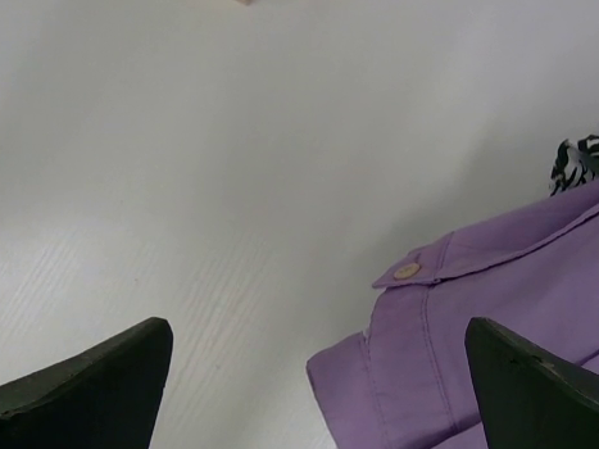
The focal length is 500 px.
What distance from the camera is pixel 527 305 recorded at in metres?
0.21

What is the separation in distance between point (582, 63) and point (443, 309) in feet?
0.92

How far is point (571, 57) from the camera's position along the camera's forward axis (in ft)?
1.31

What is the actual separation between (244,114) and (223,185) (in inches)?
2.28

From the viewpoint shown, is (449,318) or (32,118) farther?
(32,118)

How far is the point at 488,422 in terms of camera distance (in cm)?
12.5

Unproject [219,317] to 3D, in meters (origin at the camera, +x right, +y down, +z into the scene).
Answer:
(-0.060, 0.071, 0.382)

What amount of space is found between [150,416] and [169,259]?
0.27 metres

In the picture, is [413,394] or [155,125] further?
[155,125]

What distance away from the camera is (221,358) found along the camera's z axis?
0.38 meters

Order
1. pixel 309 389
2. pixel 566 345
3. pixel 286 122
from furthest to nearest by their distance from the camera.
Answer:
pixel 286 122, pixel 309 389, pixel 566 345

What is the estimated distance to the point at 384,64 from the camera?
1.325 ft

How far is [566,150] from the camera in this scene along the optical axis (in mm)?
258

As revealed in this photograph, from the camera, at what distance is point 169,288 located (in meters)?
0.39

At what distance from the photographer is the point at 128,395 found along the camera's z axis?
0.12 metres

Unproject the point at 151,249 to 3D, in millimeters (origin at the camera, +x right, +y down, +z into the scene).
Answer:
(-113, 20, 391)

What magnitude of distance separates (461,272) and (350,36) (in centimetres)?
23.7

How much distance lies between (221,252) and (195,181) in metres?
0.06

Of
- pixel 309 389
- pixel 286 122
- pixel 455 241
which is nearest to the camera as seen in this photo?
pixel 455 241

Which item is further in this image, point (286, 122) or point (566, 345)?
point (286, 122)

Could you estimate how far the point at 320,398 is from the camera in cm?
26.9

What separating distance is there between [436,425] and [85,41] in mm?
383

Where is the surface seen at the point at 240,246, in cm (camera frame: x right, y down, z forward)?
(-4.5, 1.8, 38.9)
